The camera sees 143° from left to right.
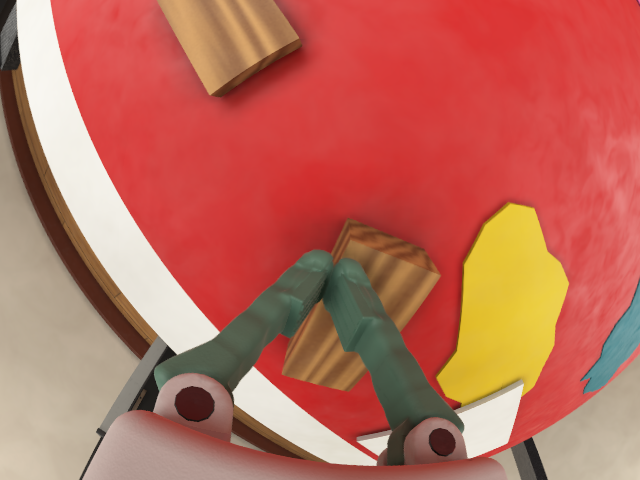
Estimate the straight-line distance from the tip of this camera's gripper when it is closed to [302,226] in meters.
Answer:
0.05

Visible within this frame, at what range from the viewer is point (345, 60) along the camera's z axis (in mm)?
124

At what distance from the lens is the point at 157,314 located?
0.22 meters

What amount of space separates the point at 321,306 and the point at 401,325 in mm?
55

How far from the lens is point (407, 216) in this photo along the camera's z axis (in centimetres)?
16.2

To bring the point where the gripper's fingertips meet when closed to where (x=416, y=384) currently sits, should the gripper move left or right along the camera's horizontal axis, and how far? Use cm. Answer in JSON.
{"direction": "right", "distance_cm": 2.7}

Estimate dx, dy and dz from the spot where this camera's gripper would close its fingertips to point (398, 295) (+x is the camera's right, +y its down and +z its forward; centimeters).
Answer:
(4.3, 1.4, 1.3)

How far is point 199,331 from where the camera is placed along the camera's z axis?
8.75 inches

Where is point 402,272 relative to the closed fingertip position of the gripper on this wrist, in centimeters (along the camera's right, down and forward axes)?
(4.3, -0.1, 0.6)

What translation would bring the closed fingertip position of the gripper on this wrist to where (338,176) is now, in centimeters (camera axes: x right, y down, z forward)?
(0.7, -5.8, 2.0)

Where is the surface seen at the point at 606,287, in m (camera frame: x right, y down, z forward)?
(0.373, 0.062, 0.177)

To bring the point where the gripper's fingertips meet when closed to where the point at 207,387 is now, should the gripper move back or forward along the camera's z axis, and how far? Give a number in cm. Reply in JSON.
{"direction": "back", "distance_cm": 8.5}

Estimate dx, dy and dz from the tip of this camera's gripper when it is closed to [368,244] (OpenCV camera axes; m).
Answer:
(0.022, -0.017, 0.003)

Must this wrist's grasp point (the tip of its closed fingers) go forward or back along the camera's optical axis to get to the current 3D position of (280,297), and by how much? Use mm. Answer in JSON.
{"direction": "back", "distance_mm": 42}

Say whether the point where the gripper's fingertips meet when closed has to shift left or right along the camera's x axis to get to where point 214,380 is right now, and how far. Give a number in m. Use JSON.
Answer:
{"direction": "left", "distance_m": 0.030}

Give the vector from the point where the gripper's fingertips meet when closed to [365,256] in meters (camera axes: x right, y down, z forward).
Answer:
(0.020, -0.010, 0.003)

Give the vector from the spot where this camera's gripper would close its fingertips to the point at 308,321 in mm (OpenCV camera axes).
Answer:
(-12, 35, 29)

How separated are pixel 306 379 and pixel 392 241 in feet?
0.42

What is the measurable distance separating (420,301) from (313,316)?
0.07 meters

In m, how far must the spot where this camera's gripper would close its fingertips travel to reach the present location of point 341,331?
0.03
